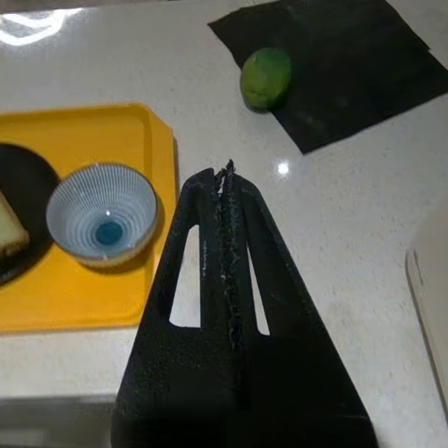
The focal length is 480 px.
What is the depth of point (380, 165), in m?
0.577
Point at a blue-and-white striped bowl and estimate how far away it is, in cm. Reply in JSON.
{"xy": [101, 205], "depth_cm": 55.0}
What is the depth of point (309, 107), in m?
0.632
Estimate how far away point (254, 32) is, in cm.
71.9
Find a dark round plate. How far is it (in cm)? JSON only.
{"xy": [23, 175], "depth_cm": 59.4}
